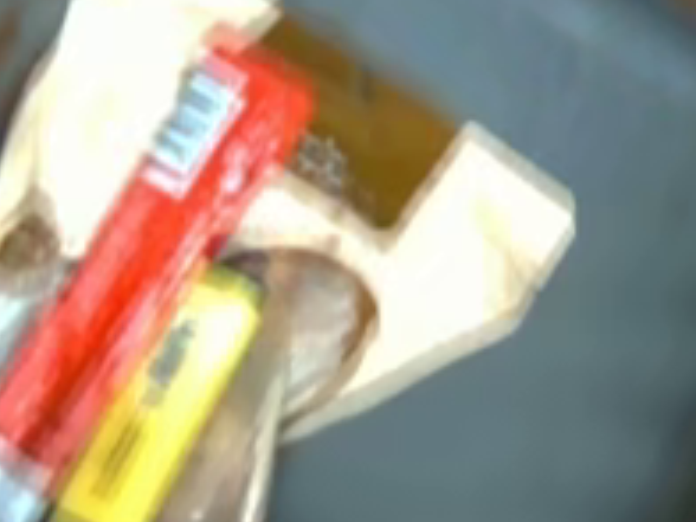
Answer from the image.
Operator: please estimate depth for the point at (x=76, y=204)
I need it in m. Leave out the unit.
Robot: 0.325
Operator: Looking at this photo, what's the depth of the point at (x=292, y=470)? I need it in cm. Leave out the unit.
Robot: 34.9
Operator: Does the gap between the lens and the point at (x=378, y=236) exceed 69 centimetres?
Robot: No.
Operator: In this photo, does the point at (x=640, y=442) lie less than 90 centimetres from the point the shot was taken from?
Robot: Yes.
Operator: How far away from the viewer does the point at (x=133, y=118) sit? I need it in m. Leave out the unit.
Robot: 0.326
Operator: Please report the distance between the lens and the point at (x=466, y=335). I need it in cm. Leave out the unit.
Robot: 33.8
